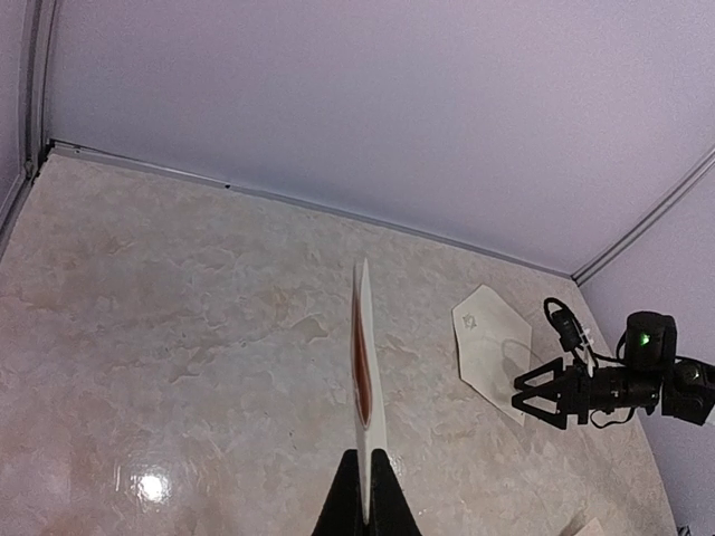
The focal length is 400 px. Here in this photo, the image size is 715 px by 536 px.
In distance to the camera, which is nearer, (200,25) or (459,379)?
(200,25)

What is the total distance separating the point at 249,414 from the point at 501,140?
50.1 centimetres

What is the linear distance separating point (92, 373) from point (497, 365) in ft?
1.665

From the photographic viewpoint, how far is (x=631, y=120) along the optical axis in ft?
1.826

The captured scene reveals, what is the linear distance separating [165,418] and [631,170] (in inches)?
34.77

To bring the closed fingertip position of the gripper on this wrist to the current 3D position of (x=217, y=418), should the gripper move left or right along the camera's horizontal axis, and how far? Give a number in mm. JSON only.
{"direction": "left", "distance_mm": 122}

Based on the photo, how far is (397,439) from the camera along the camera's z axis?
0.384m

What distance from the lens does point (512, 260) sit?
80.5cm

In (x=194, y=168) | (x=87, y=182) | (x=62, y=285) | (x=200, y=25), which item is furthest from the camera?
(x=194, y=168)

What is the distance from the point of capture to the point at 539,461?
46.3 cm

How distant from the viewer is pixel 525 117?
524mm

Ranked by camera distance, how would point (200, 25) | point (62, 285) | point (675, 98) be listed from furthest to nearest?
point (675, 98) → point (200, 25) → point (62, 285)

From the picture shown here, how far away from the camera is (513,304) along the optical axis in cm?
67.4

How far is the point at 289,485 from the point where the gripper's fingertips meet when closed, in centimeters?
25.3

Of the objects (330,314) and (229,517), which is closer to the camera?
(229,517)

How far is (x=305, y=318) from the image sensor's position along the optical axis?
42.2 centimetres

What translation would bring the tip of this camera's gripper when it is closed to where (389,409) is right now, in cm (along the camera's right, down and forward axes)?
(3.1, 9.9, 30.9)

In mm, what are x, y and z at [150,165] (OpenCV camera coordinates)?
(-262, -129, 438)

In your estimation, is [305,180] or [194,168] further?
[305,180]

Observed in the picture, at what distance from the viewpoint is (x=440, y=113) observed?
0.495 meters

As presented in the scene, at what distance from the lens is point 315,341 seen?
412 mm

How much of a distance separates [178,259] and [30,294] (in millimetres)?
159

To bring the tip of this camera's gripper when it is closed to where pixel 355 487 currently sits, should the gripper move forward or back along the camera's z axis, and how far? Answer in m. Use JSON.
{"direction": "back", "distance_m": 0.020}

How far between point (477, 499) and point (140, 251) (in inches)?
17.79

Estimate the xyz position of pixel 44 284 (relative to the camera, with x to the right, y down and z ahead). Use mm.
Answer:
(-288, 14, 282)

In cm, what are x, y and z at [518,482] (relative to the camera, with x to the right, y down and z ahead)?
(20.3, 27.2, 42.2)

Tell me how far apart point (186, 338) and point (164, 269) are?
0.079 m
